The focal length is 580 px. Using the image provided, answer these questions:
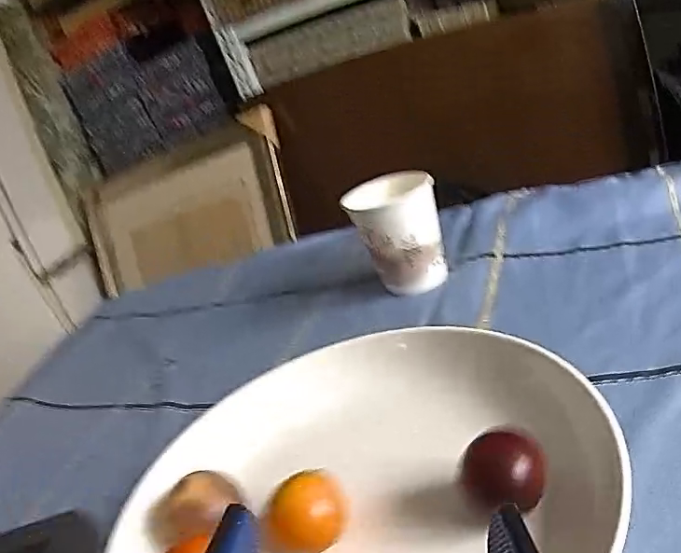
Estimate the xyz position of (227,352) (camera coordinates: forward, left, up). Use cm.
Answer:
(49.3, 9.9, -6.5)

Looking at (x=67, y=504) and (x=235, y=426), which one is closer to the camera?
(x=235, y=426)

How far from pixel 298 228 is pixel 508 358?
1179 millimetres

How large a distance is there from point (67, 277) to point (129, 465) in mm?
1370

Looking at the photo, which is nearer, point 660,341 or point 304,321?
point 660,341

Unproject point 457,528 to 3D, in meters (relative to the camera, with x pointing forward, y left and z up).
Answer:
(0.238, -0.053, -0.113)

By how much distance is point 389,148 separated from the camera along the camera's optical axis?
51.23 inches

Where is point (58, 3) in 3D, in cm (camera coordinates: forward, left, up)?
(148.6, 86.9, 88.0)

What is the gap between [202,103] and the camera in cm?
150.1

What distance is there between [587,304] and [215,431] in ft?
0.846

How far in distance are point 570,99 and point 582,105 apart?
0.029 metres

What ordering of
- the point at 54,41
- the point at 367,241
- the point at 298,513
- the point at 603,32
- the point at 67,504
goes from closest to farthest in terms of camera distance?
the point at 298,513 < the point at 67,504 < the point at 367,241 < the point at 603,32 < the point at 54,41

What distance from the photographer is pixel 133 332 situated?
622 millimetres

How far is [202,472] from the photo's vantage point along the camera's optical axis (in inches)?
11.04

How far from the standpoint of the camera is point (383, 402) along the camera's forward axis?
332 millimetres

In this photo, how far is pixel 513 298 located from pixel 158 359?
33.4 centimetres

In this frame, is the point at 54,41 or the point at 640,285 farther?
the point at 54,41

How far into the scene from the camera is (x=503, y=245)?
472 millimetres

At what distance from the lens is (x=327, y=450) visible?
1.038ft

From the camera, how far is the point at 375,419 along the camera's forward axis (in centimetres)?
32.6

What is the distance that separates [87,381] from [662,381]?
52.7cm

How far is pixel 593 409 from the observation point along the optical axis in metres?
0.233

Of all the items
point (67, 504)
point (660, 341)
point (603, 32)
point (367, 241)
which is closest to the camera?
point (660, 341)
